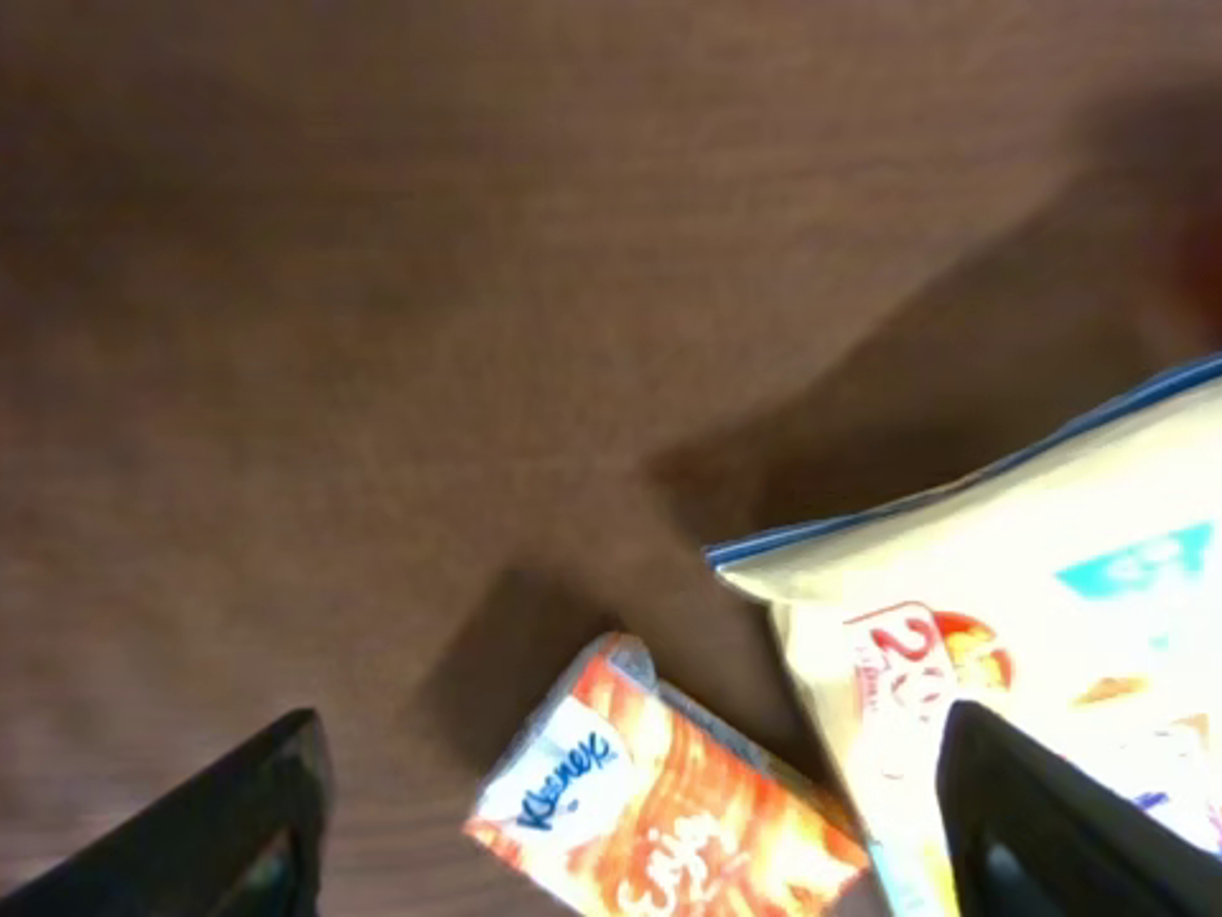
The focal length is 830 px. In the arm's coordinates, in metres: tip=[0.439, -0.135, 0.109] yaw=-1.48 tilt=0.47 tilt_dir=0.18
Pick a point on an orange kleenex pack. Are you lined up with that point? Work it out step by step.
Orange kleenex pack: at (642, 811)
Going straight down, the gripper lands at: (656, 605)
Error right in the image ≈ -0.002 m
Error up in the image ≈ -0.039 m
Image right, in the arm's axes = (cos(yaw), sin(yaw)) = (cos(-1.48), sin(-1.48)) = (0.091, -0.996)
Image up, in the arm's axes = (-sin(yaw), cos(yaw)) = (0.996, 0.091)
Move = error right * image right + error up * image up = -0.002 * (0.091, -0.996) + (-0.039) * (0.996, 0.091) = (-0.039, -0.002) m
Goal = tip + move = (0.439, -0.135) + (-0.039, -0.002) = (0.400, -0.137) m
Distance to move = sqrt((-0.039)^2 + (-0.002)^2) = 0.039 m
Lined up (within 0.02 m)? 0.039 >= 0.02, so no
